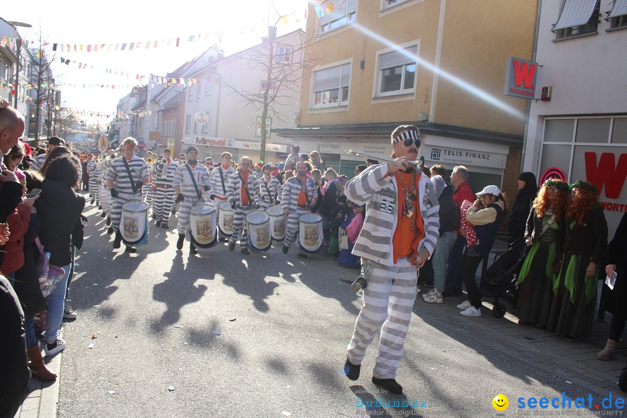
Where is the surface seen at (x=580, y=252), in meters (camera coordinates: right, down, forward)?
(3.20, 0.52, 5.98)

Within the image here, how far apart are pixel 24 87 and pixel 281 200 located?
2111cm

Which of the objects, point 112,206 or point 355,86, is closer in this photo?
point 112,206

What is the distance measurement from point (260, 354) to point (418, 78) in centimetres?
1270

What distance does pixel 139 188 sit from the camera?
31.3ft

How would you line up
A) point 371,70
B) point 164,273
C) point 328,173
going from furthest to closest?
1. point 371,70
2. point 328,173
3. point 164,273

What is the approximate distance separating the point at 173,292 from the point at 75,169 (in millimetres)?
2727

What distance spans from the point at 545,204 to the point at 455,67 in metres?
10.1

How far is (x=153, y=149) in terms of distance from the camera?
5797cm

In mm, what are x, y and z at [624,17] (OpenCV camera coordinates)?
(6662, -4104, 10703)

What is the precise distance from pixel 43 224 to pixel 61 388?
1.40 m

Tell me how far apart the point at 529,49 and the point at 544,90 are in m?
5.80

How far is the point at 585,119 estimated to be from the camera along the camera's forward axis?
462 inches

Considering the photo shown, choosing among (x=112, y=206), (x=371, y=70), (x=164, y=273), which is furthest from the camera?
(x=371, y=70)

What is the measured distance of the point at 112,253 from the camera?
932 centimetres

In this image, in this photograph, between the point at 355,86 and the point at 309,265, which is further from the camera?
the point at 355,86

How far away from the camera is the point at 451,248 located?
793cm

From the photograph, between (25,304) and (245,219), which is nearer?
(25,304)

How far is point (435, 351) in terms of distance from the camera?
209 inches

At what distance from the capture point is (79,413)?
3.44 meters

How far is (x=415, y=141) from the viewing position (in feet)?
13.7

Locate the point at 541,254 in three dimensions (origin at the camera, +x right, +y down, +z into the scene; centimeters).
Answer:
(293, 58, 642)

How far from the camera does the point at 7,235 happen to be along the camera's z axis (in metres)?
2.64
